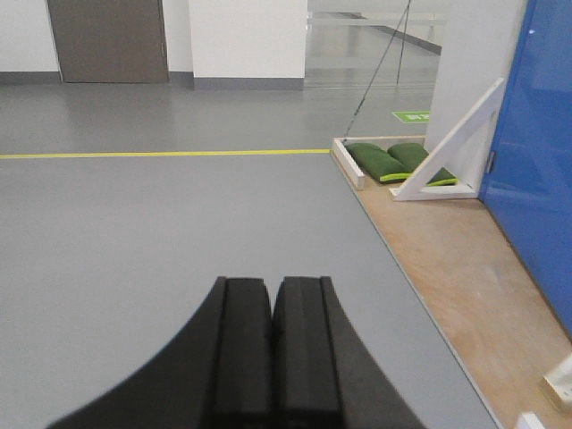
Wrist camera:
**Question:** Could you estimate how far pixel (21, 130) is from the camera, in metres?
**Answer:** Around 2.87m

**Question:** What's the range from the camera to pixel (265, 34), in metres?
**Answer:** Around 3.66m

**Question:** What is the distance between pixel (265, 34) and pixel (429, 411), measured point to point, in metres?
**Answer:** Around 3.21m

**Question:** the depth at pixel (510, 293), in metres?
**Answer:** Around 1.47m

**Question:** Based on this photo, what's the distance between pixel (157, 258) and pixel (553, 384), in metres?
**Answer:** Around 1.27m

